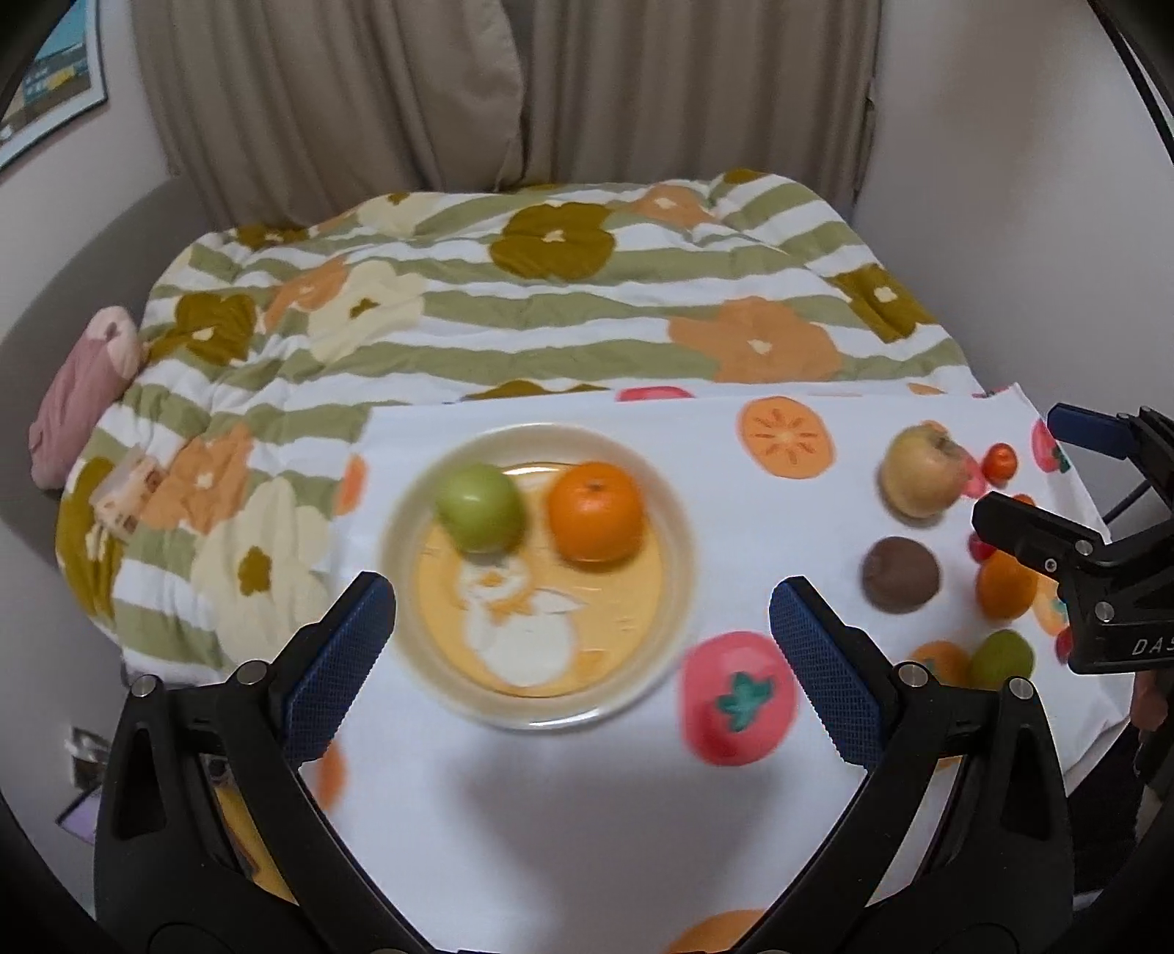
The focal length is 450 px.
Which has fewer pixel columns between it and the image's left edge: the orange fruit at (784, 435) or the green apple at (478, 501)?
the green apple
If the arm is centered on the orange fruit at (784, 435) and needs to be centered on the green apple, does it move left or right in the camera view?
left
